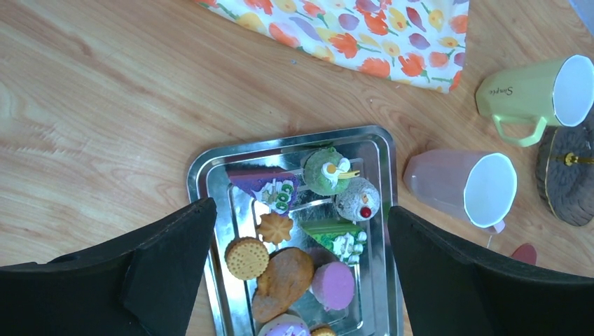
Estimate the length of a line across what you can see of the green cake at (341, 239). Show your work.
True size: about 7.7 cm
Opposite edges: (306, 221), (363, 250)
Size in the image = sqrt((363 - 306)^2 + (250 - 221)^2) = 64 px
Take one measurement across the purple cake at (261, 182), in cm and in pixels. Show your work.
True size: about 6.5 cm
Opposite edges: (241, 171), (294, 199)
Size in the image = sqrt((294 - 241)^2 + (199 - 171)^2) = 60 px
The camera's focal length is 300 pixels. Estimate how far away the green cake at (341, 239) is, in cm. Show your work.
Depth = focal length * true size / size in the image = 300 * 7.7 / 64 = 36.1 cm
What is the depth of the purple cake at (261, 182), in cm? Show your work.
Depth = focal length * true size / size in the image = 300 * 6.5 / 60 = 32.5 cm
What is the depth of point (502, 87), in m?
0.397
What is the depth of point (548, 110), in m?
0.350
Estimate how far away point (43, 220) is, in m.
0.277
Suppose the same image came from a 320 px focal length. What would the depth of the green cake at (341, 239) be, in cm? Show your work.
Depth = focal length * true size / size in the image = 320 * 7.7 / 64 = 38.5 cm
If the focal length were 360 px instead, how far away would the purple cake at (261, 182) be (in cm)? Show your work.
Depth = focal length * true size / size in the image = 360 * 6.5 / 60 = 39.0 cm
